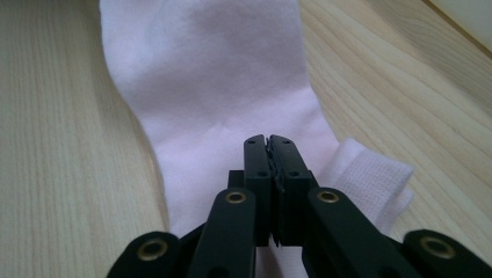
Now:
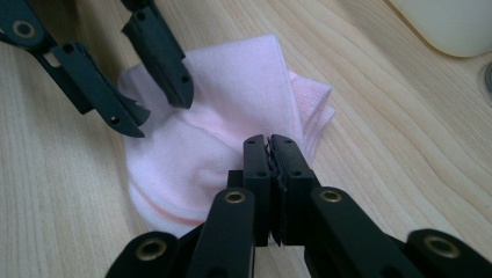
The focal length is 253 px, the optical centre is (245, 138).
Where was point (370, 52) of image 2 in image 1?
[455, 99]
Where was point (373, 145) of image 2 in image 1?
[480, 226]
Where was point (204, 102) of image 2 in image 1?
hidden
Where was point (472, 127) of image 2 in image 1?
out of view
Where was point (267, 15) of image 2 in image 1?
[327, 59]
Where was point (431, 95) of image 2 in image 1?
out of view
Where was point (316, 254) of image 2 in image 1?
on the gripper
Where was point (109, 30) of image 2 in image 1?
hidden
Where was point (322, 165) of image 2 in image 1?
hidden
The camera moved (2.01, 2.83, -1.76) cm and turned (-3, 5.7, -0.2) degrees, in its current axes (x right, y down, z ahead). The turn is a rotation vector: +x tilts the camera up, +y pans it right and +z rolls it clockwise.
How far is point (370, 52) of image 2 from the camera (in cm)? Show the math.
Same point in image 1: (455, 99)
Lens distortion: small
With the camera's turn undone = (455, 99) rotated by (3, -5.7, 0.2) degrees = (417, 89)
Disparity in x = 417 − 370 = 47 px
Pixels from centre = 417 − 245 = 172 px
Depth = (focal length × move right − pixels from centre × move ahead) / disparity = (253 × 2.01 − 172 × (-1.76)) / 47 = (508.53 − (-302.72)) / 47 = 811.25 / 47 = 17.3 cm
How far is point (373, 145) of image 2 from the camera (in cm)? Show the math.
Same point in image 1: (480, 226)
Lens distortion: small
With the camera's turn undone = (480, 226) rotated by (3, -5.7, 0.2) degrees = (434, 206)
Disparity in x = 434 − 373 = 61 px
Pixels from centre = 434 − 245 = 189 px
Depth = (focal length × move right − pixels from centre × move ahead) / disparity = (253 × 2.01 − 189 × (-1.76)) / 61 = (508.53 − (-332.64)) / 61 = 841.17 / 61 = 13.8 cm
